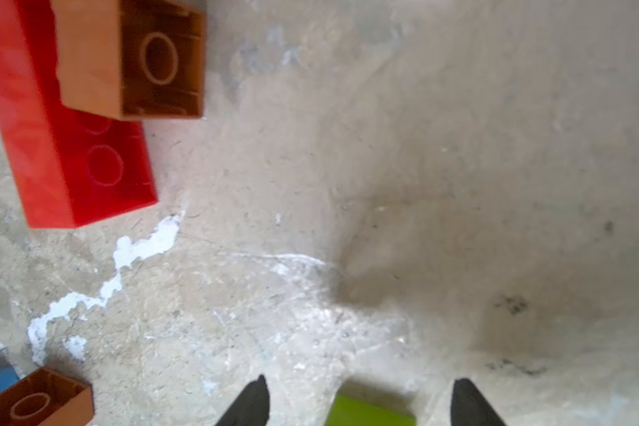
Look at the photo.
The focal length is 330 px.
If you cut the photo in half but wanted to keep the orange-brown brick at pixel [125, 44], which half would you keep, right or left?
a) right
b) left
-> b)
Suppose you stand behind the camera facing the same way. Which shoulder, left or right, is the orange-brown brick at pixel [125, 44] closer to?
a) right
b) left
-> b)
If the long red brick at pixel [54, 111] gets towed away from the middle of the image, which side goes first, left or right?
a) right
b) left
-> b)
